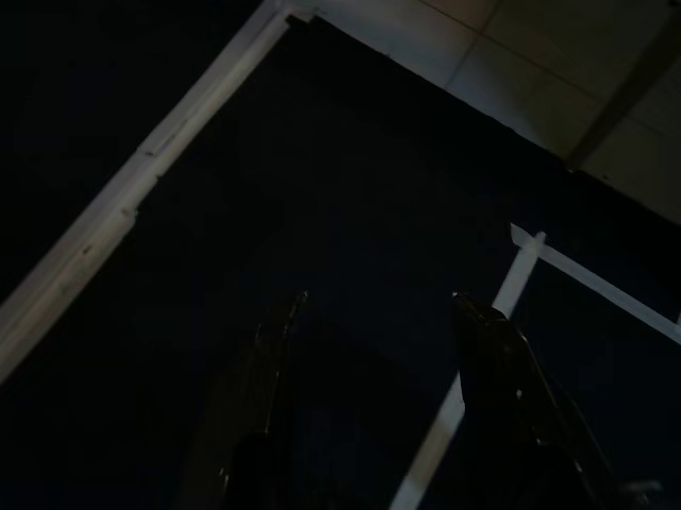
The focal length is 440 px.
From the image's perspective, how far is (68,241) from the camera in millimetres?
600

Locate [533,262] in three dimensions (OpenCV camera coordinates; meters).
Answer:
(0.306, 0.016, 0.700)

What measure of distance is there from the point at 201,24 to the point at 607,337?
0.85m

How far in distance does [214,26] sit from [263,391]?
2.733 feet

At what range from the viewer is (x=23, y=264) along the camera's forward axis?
581mm

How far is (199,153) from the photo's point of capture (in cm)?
67.7

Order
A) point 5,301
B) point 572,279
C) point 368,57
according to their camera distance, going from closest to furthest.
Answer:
point 5,301 < point 572,279 < point 368,57

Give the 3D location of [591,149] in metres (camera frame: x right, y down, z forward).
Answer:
(0.416, -0.175, 0.729)

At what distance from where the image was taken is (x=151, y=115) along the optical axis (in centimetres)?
68.4

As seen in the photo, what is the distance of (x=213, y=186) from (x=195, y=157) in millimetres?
57

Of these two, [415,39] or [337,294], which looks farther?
[415,39]

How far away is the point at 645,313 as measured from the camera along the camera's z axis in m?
0.70

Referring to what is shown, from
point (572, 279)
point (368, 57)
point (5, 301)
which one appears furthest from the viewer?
point (368, 57)

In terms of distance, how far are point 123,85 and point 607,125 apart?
776 millimetres

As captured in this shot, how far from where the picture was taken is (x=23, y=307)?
56.4 centimetres

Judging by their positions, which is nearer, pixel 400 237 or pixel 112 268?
pixel 112 268

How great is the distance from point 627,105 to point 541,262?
0.27 metres

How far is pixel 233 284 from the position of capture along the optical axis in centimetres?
62.1

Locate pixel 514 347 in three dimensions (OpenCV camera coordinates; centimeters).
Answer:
(3.2, 1.8, 8.0)

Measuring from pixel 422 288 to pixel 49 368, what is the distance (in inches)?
20.33

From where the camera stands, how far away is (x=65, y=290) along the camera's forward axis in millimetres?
580

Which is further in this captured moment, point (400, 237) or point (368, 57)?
point (368, 57)

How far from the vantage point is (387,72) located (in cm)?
79.0
